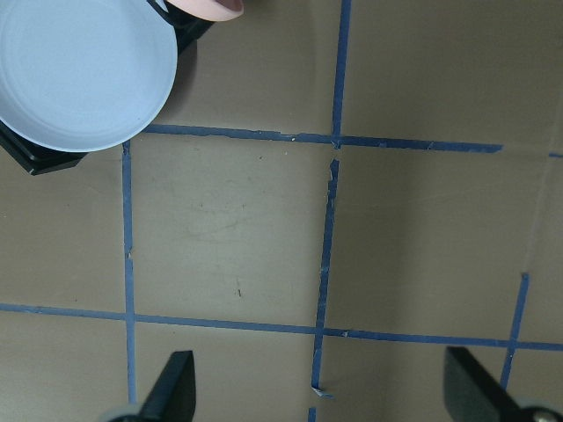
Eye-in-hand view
Determine whether the spot at pixel (110, 57) is located at a distance greater than 11 inches from the camera.
Answer: Yes
I want to know how far the spot at pixel (383, 70) is from the camera. Roughly is fine. Spell it out.
Answer: Seventeen inches
how far away is the spot at pixel (160, 270) from the camera in this shot
Roughly is fine. Spell it out.
Answer: Twenty inches
What depth does the camera see the spot at pixel (414, 284) at? Roughly is fine. Spell it out.
Answer: Twenty inches
I'd like the distance from the camera to the spot at pixel (548, 20). Roughly is fine. Spell it out.
Answer: Seventeen inches
the depth at the spot at pixel (85, 235)? Roughly is fine. Spell it out.
Answer: Twenty inches
Tell me the distance between the camera and the spot at pixel (65, 170). Roughly is fine. Spell it out.
Answer: Nineteen inches
